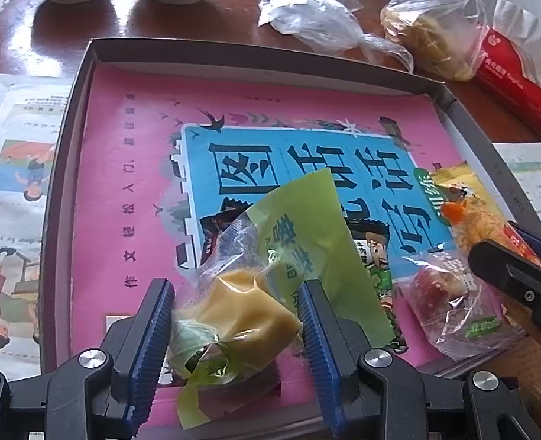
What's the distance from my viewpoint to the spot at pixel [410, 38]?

15 in

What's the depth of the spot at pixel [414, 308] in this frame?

7 in

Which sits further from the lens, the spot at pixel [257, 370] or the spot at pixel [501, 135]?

The spot at pixel [501, 135]

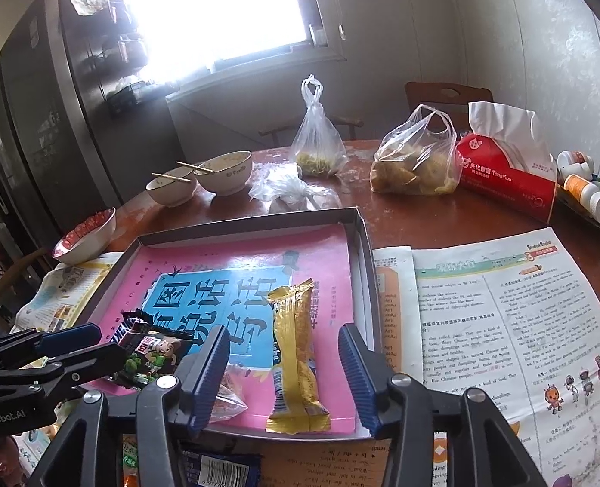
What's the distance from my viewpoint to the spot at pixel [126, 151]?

34 in

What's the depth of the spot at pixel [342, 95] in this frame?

43 in

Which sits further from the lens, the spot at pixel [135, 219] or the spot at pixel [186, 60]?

The spot at pixel [186, 60]

